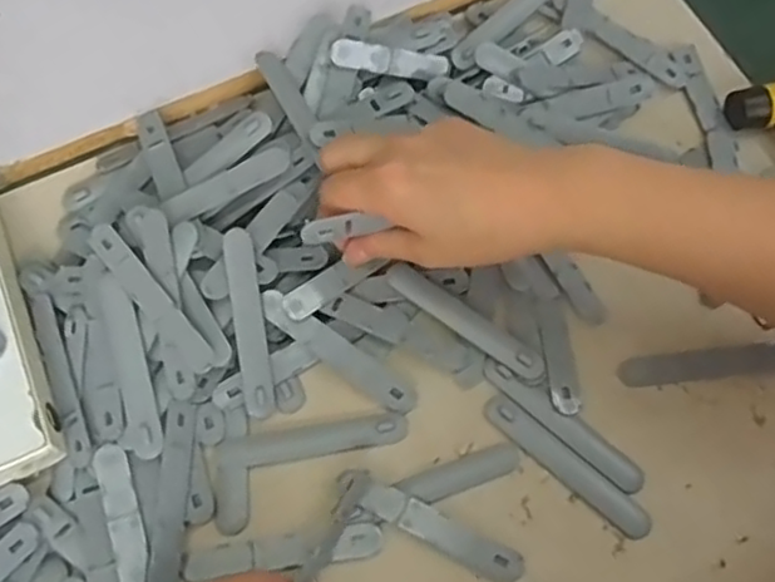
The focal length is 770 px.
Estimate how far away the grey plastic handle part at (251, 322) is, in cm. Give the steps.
Endpoints: (235, 228), (261, 418)
Real span ≈ 9.8 cm
Apparent span = sqrt((261 - 235)^2 + (418 - 228)^2) = 192 px
Distance from the camera = focal length * real span / apparent span = 770 * 9.8 / 192 = 39.3 cm
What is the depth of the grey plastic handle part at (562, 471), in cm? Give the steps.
Endpoints: (487, 402), (648, 533)
Real span ≈ 10.5 cm
Apparent span = sqrt((648 - 487)^2 + (533 - 402)^2) = 208 px
Distance from the camera = focal length * real span / apparent span = 770 * 10.5 / 208 = 38.9 cm
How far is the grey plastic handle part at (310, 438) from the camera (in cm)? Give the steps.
Endpoints: (215, 458), (407, 424)
Real span ≈ 9.8 cm
Apparent span = sqrt((407 - 215)^2 + (458 - 424)^2) = 195 px
Distance from the camera = focal length * real span / apparent span = 770 * 9.8 / 195 = 38.7 cm
